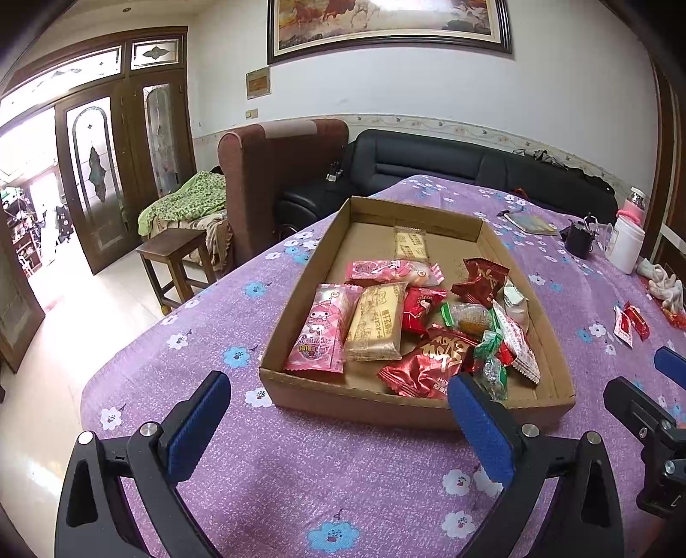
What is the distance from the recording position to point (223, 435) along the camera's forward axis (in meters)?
0.14

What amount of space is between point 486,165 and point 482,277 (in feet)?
4.58

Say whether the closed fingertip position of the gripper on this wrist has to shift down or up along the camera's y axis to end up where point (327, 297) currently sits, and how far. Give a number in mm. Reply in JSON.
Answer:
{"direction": "up", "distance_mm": 34}

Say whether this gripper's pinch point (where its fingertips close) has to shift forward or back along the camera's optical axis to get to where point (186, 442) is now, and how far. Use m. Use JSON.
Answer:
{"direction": "back", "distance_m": 0.067}

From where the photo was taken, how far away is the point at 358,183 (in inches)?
60.91

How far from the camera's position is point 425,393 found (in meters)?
0.15

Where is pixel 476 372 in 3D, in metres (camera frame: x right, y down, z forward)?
(0.095, 0.052, 0.158)

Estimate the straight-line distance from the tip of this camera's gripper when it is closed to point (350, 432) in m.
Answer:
0.05

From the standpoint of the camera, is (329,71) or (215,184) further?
(215,184)

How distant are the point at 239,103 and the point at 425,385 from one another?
2.87 metres

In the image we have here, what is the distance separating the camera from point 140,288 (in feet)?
5.30

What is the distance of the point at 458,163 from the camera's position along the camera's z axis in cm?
126.7

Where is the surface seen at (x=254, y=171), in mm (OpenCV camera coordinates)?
(-415, -613, 1157)

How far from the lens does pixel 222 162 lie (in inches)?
44.36

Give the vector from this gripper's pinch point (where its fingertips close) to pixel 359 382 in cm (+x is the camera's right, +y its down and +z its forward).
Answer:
(1.5, 2.4, 4.3)

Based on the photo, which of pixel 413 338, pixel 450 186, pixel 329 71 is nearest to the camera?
pixel 413 338

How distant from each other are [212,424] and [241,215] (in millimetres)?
1353

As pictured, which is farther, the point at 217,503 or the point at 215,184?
the point at 215,184

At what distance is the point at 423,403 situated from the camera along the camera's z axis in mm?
122

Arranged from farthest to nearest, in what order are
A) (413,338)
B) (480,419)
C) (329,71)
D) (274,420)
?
(329,71) > (413,338) > (274,420) > (480,419)

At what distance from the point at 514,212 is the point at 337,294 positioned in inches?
20.91

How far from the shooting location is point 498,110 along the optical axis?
3.663 feet

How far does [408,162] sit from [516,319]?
1.49 meters

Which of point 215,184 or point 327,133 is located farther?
point 215,184

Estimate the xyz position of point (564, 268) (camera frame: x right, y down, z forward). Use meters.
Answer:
(0.352, -0.042, 0.297)

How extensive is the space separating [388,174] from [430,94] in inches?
27.09

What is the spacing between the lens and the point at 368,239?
0.34 metres
